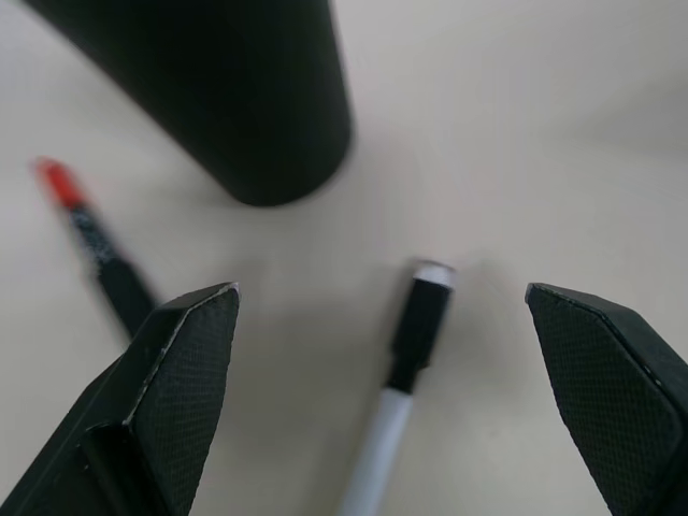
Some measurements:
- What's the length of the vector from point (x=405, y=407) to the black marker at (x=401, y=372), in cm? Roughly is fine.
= 1
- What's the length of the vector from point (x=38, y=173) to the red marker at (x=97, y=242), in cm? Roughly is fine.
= 6
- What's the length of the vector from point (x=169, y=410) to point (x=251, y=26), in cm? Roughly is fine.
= 8
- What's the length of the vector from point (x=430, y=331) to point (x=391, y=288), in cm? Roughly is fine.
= 2
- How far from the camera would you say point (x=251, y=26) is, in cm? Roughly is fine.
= 10
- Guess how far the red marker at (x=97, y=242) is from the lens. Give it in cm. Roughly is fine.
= 17
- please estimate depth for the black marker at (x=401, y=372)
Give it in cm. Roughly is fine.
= 12
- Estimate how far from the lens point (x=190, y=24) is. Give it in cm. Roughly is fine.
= 9
